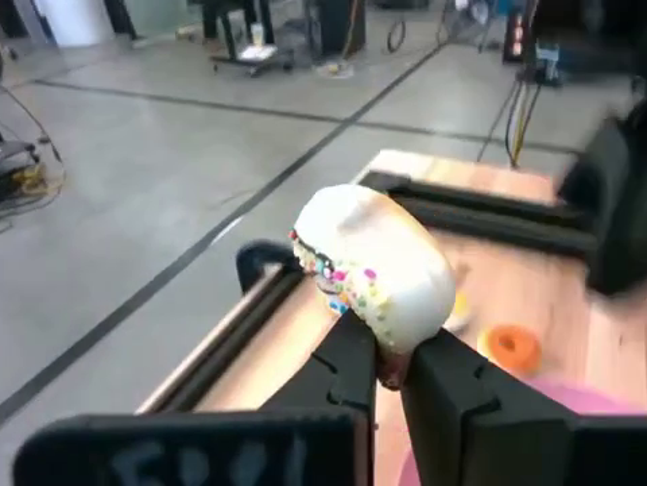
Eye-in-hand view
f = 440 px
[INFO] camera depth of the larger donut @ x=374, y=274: 0.1 m.
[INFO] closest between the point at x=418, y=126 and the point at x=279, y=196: The point at x=279, y=196.
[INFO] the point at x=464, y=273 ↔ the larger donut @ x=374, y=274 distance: 0.4 m.
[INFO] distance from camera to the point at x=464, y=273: 0.4 m.
